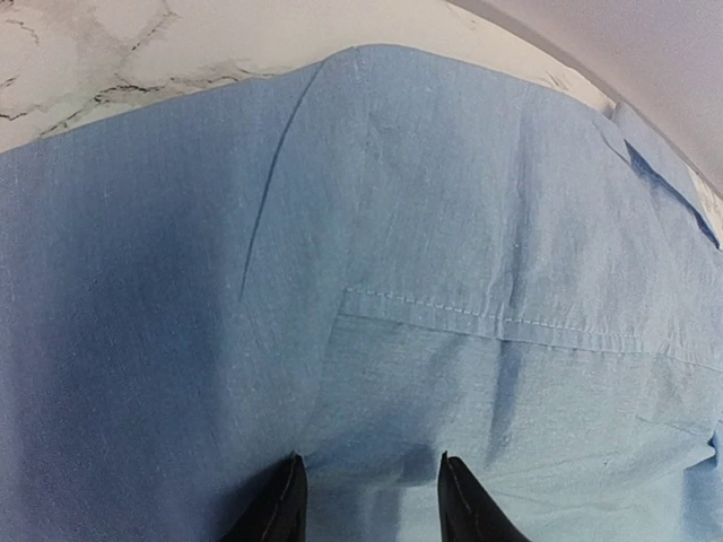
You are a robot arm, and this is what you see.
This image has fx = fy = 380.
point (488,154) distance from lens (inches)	5
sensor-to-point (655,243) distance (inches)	6
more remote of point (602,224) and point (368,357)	point (602,224)
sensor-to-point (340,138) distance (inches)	4
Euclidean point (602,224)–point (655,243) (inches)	2
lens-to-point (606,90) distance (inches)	7
